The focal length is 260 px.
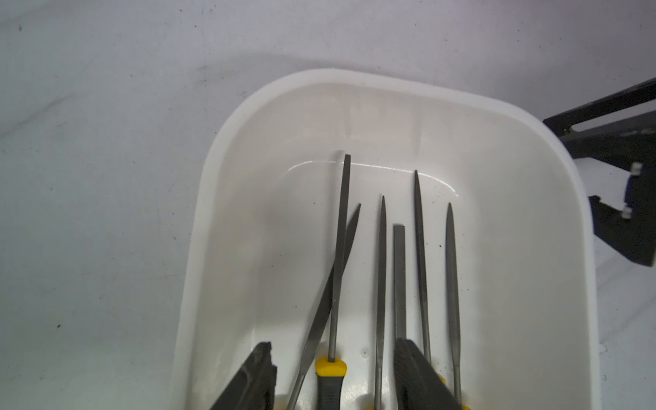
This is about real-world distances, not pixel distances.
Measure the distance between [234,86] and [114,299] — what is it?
5.02 inches

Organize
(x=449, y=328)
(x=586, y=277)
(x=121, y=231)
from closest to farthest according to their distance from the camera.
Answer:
(x=586, y=277) → (x=121, y=231) → (x=449, y=328)

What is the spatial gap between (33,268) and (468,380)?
25.3 centimetres

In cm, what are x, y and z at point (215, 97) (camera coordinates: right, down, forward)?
(-6.7, -6.0, 15.4)

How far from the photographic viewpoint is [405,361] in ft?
0.250

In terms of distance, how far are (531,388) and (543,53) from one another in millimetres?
220

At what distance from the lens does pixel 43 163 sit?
135 mm

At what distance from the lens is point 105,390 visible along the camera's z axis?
130 mm

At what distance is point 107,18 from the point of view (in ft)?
0.483

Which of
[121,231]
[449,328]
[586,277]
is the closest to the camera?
[586,277]

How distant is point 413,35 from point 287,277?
0.176 metres

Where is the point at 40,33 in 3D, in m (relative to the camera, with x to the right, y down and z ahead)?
(-0.157, -0.088, 0.140)

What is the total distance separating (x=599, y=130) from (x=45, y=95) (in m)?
0.286

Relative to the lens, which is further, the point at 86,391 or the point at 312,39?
the point at 312,39

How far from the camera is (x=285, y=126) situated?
11.9 centimetres

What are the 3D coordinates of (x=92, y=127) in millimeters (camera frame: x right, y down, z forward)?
(-128, -39, 140)

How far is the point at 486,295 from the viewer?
17.4 centimetres

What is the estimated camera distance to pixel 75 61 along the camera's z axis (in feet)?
0.466

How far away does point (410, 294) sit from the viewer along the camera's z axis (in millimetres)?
165

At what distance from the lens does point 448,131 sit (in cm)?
13.4

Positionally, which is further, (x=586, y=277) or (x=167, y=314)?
(x=167, y=314)

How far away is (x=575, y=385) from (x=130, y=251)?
0.223 metres

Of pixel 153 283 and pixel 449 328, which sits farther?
pixel 449 328
